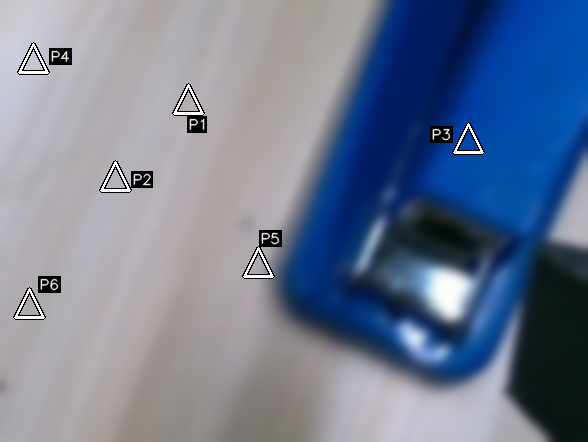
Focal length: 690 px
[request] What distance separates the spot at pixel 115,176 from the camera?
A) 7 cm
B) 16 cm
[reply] B)
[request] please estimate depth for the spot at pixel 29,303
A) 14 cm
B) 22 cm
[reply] A)
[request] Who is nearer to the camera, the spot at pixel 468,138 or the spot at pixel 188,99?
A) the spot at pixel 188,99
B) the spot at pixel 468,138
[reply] B)
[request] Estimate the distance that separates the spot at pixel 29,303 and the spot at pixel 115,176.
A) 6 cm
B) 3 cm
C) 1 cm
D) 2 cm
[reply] B)
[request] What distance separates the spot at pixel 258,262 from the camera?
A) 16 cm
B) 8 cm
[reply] A)
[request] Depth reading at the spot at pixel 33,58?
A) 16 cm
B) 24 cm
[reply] A)
